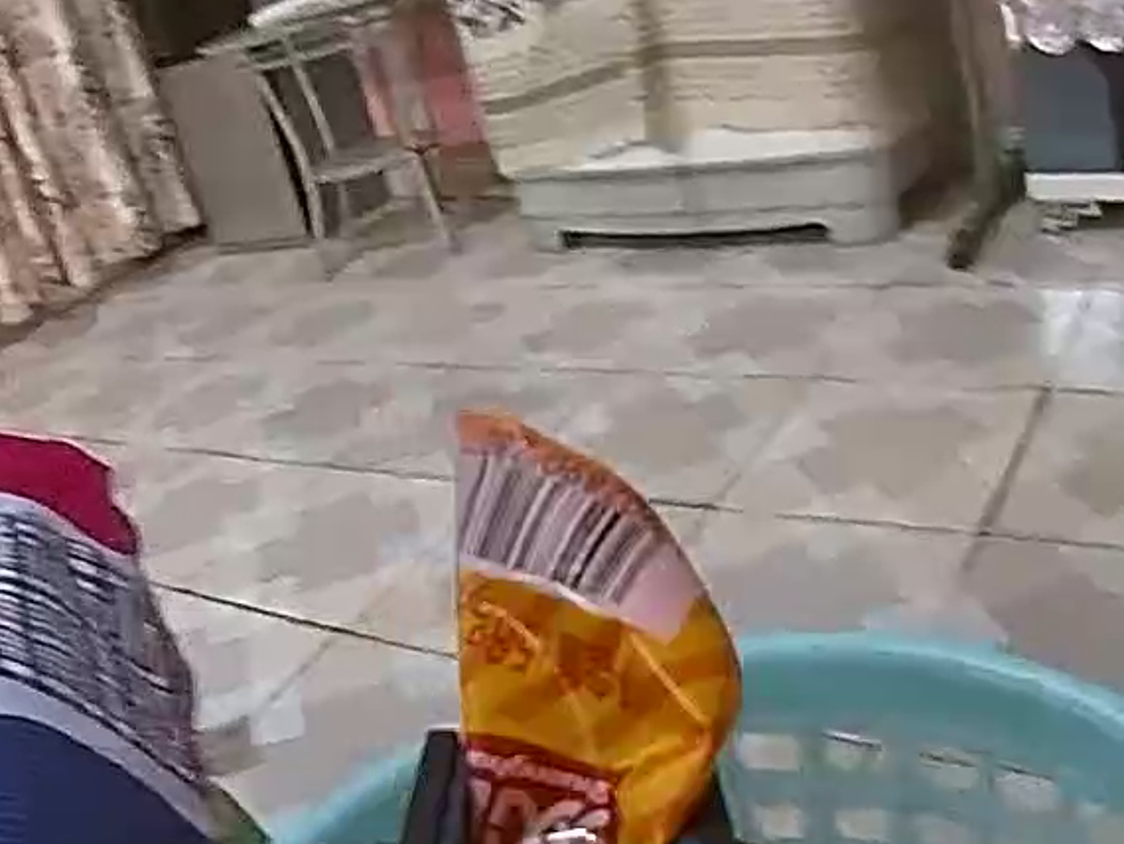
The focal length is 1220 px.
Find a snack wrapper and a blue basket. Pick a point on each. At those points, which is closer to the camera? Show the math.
Snack wrapper: at (592, 649), depth ≈ 11.3 cm
Blue basket: at (1020, 827), depth ≈ 27.0 cm
Compare the depths: 11.3 < 27.0
Closer: snack wrapper
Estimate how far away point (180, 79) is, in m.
2.809
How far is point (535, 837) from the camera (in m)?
0.105
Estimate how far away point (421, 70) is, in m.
2.609
